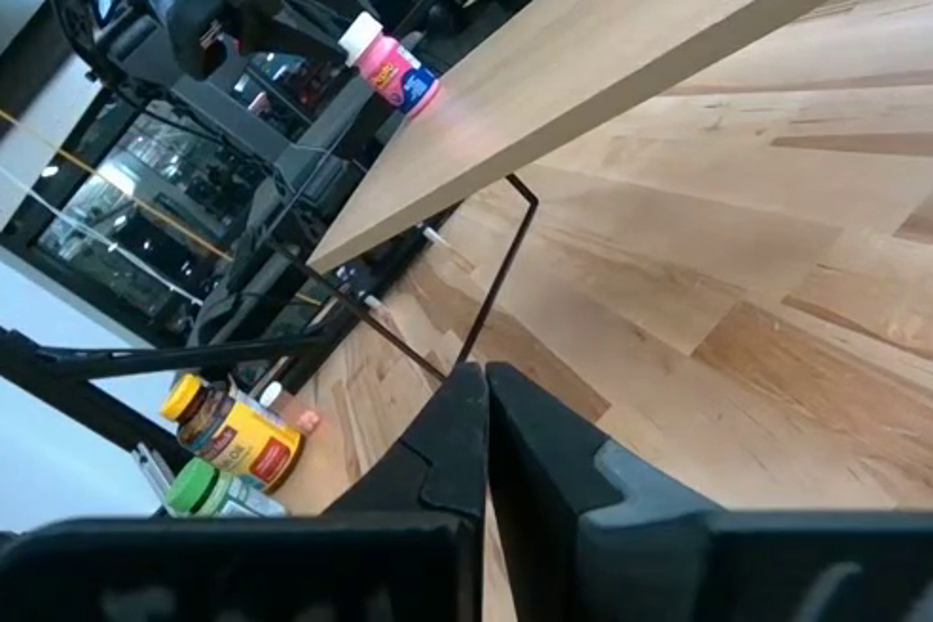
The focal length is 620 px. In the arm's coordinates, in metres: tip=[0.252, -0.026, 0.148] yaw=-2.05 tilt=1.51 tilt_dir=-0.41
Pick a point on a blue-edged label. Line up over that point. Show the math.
Blue-edged label: pixel (418, 82)
Where the gripper would land: below the picture
Gap right in the picture ~ -0.018 m
Gap up in the picture ~ 0.397 m
Picture right, in the arm's axes = (cos(yaw), sin(yaw)) = (cos(-2.05), sin(-2.05)) = (-0.461, -0.887)
Picture up, in the arm's axes = (-sin(yaw), cos(yaw)) = (0.887, -0.461)
Move = gap right * picture right + gap up * picture up = -0.018 * (-0.461, -0.887) + 0.397 * (0.887, -0.461) = (0.360, -0.167) m
New position = tip + move = (0.252, -0.026) + (0.360, -0.167) = (0.612, -0.193) m
Distance to move = sqrt(0.360**2 + (-0.167)**2) = 0.397 m
Already lined up (within 0.02 m)? 0.397 >= 0.02, so no
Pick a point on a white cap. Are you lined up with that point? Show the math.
White cap: pixel (365, 31)
Where the gripper would land: below the picture
Gap right in the picture ~ -0.021 m
Gap up in the picture ~ 0.406 m
Picture right, in the arm's axes = (cos(yaw), sin(yaw)) = (cos(-2.05), sin(-2.05)) = (-0.461, -0.887)
Picture up, in the arm's axes = (-sin(yaw), cos(yaw)) = (0.887, -0.461)
Move = gap right * picture right + gap up * picture up = -0.021 * (-0.461, -0.887) + 0.406 * (0.887, -0.461) = (0.370, -0.169) m
New position = tip + move = (0.252, -0.026) + (0.370, -0.169) = (0.622, -0.195) m
Distance to move = sqrt(0.370**2 + (-0.169)**2) = 0.407 m
Lined up (within 0.02 m)? 0.407 >= 0.02, so no
